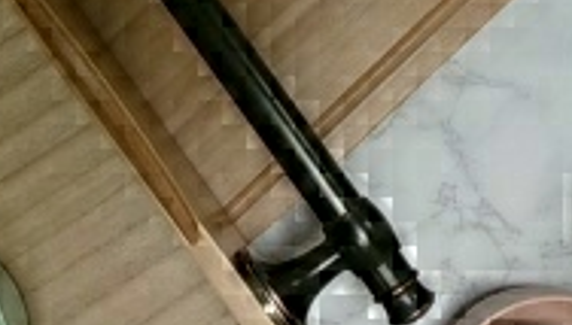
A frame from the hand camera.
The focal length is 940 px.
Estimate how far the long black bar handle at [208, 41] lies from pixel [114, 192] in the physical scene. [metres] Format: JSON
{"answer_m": 0.106}
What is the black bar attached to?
It appears to be attached to the light brown wooden panelling.
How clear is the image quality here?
It's rather soft and low in resolution, with visible blocky compression marks.
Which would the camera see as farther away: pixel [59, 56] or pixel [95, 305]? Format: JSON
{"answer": "pixel [95, 305]"}
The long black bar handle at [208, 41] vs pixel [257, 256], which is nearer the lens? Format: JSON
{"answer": "long black bar handle at [208, 41]"}
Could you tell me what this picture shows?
It's a close-up of a glossy black bar handle on light brown wooden panelling, with a pale marble-patterned surface beside it and part of a pinkish round object in a corner.
